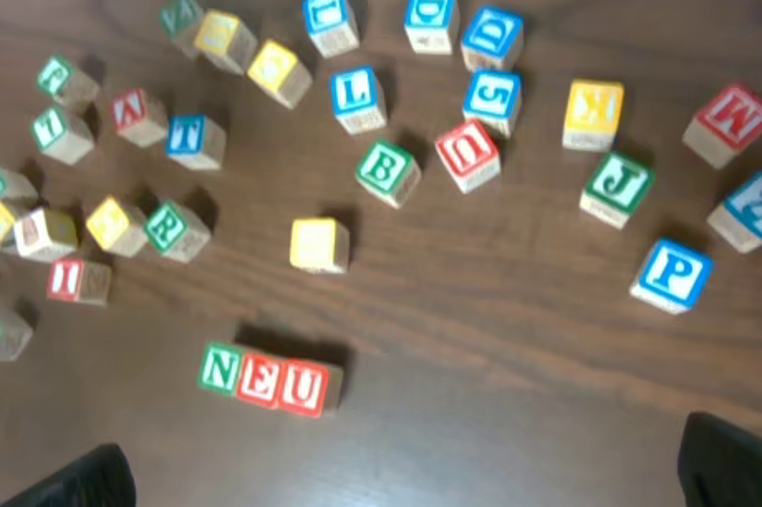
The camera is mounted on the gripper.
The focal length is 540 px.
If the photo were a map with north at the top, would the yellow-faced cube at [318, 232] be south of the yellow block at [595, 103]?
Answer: yes
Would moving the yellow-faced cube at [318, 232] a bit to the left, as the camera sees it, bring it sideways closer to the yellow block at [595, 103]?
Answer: no
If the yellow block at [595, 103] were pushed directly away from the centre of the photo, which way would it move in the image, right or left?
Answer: right
